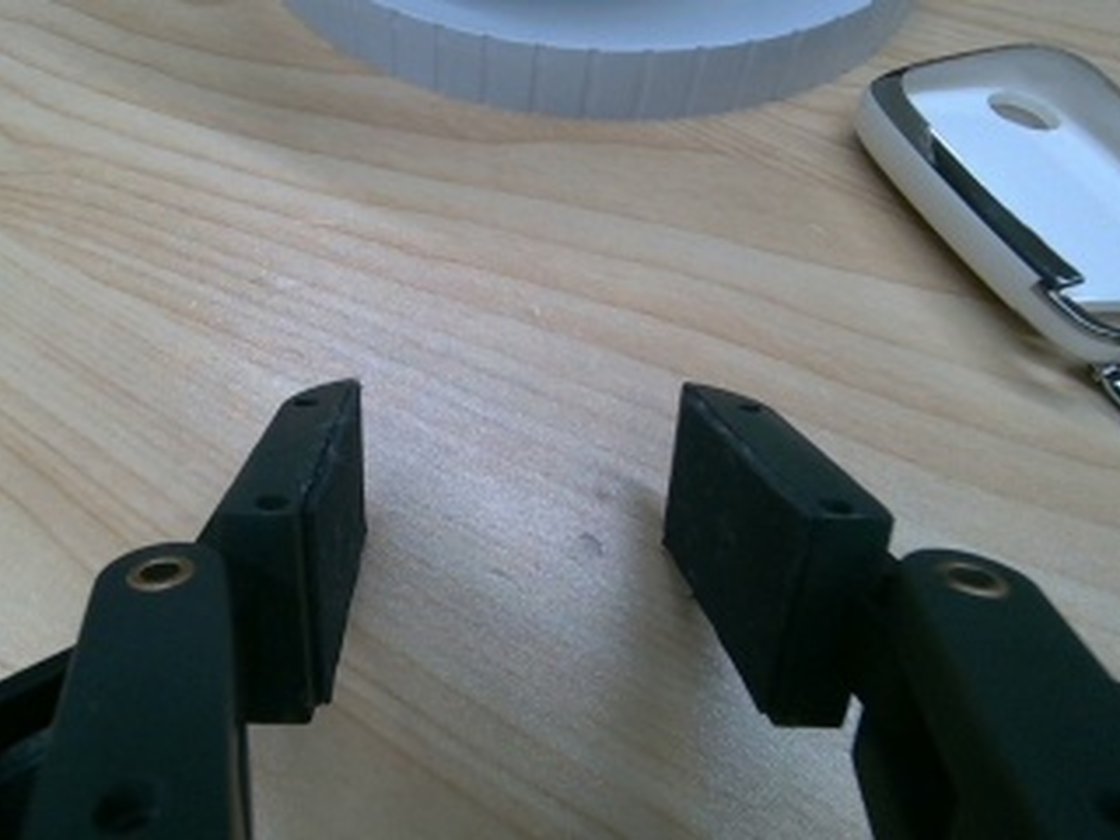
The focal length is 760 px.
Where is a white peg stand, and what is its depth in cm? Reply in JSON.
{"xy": [600, 61], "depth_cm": 14.2}
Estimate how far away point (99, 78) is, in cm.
15.9
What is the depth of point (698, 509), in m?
0.09
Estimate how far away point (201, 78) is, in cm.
15.9
